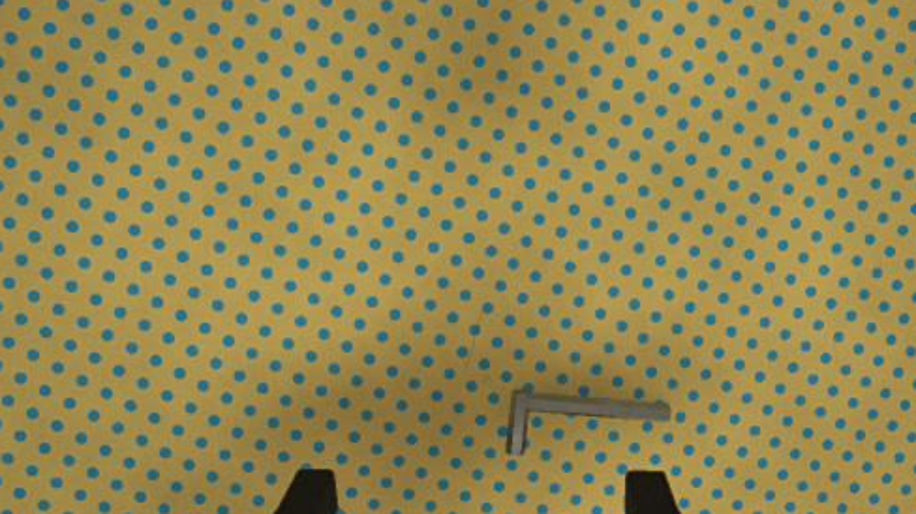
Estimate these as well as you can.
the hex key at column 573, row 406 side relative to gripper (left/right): right
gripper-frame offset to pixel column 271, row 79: 6.8 cm left, 9.1 cm up, 7.4 cm forward
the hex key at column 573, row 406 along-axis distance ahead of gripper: 5.5 cm
